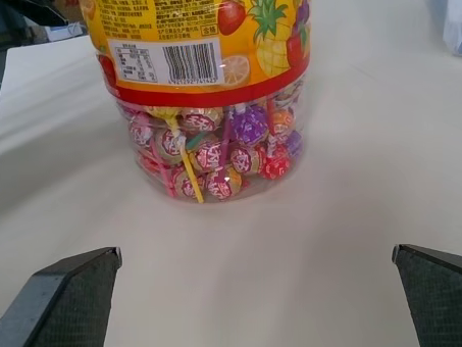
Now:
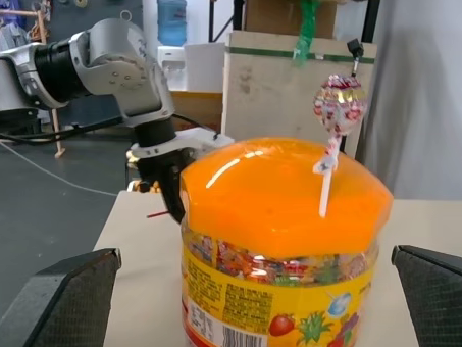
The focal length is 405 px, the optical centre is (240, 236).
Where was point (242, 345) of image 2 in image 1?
[192, 65]
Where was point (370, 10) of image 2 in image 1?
out of view
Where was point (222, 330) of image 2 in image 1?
[163, 54]
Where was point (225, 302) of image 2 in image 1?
[156, 7]
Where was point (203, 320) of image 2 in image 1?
[137, 58]
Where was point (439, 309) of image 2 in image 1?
on the gripper
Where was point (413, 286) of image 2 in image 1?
on the gripper
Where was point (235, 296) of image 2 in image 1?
out of view
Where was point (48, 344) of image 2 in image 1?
on the gripper
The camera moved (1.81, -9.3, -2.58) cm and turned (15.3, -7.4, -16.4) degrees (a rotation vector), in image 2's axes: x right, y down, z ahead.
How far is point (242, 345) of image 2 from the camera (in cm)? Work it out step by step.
In image 1: (192, 65)
Lens distortion: small
With the camera's turn undone = (192, 65) rotated by (-15.3, 7.4, 16.4) degrees = (277, 182)
Disparity in y = 182 - 345 = -163 px
Pixels from centre = 182 - 236 = -54 px
Depth = (focal length * move down - pixels from centre * move ahead) / disparity = (405 * (-9.3) - (-54) * (-2.58)) / (-163) = (-3766.5 - 139.32) / (-163) = -3905.82 / (-163) = 24.0 cm
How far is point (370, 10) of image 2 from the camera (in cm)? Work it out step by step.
In image 1: out of view, so can't triangulate
Depth ≈ 120.8 cm
